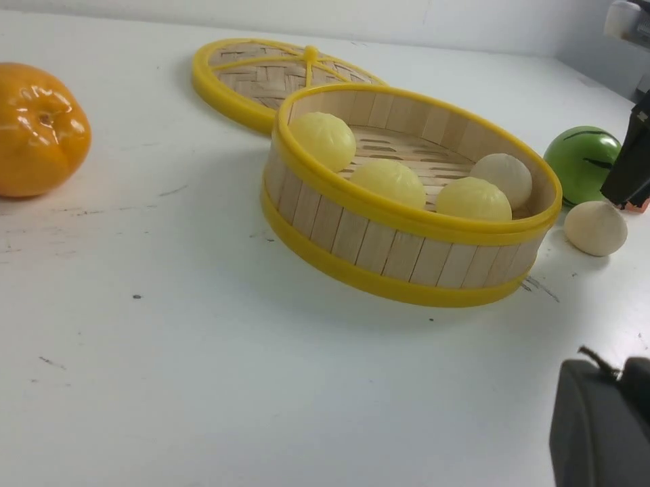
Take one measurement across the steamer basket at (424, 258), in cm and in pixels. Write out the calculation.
Real span: about 19.8 cm
Edges: (270, 152), (541, 242)
Apparent span = sqrt((541 - 270)^2 + (242 - 152)^2) = 286 px
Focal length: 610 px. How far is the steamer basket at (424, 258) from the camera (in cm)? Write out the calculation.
Distance from the camera = focal length * real span / apparent span = 610 * 19.8 / 286 = 42.2 cm
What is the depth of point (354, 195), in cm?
37.5
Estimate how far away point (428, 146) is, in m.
0.555
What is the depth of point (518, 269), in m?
0.432
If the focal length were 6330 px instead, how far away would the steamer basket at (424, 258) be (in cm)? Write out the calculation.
Distance from the camera = focal length * real span / apparent span = 6330 * 19.8 / 286 = 438.2 cm
